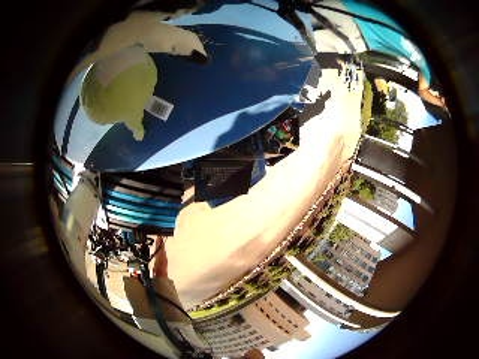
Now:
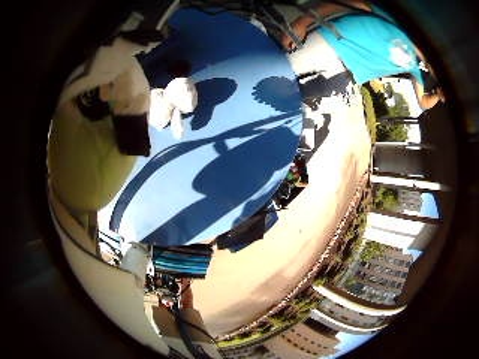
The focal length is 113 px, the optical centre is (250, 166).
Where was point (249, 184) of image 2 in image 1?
[248, 89]
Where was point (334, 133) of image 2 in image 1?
[329, 110]
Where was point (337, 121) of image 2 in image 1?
[335, 100]
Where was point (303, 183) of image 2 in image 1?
[294, 144]
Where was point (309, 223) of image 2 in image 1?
[289, 191]
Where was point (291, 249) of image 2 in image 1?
[269, 214]
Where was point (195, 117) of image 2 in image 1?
out of view
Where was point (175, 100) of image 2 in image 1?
out of view
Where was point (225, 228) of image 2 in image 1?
[204, 146]
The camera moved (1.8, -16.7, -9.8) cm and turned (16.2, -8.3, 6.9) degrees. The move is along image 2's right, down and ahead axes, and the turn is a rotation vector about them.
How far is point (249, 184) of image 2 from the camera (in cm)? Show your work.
In image 1: (248, 89)
Lens distortion: too large to triangulate
Depth ~ 36.9 cm
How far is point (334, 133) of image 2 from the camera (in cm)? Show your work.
In image 1: (329, 110)
Lens distortion: too large to triangulate
Depth ~ 234.5 cm
